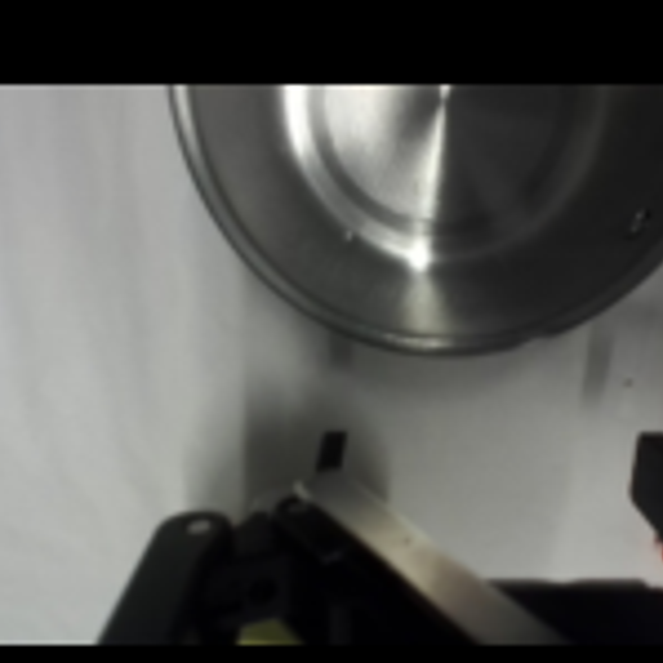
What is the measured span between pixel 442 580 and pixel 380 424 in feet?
0.414

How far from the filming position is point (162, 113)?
0.185 meters

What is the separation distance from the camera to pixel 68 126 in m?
0.191

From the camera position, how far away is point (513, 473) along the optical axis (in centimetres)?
19.9

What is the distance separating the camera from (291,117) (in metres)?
0.175

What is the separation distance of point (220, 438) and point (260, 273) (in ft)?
0.315

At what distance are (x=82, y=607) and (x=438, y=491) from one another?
16.9cm

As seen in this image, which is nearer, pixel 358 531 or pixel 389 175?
pixel 358 531

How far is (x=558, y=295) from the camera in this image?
139mm

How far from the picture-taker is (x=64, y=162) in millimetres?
194

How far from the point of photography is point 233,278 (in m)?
0.196

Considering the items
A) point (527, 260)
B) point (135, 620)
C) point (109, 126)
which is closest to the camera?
point (135, 620)

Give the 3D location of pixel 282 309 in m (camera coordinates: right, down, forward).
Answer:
(-0.017, -0.008, 0.196)

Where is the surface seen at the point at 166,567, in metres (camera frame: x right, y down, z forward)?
(-0.027, 0.039, 0.089)

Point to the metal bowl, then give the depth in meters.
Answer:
(442, 202), 0.176 meters

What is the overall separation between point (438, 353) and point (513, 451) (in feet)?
0.267

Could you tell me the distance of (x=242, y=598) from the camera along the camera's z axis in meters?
0.097

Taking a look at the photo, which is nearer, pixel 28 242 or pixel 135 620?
pixel 135 620
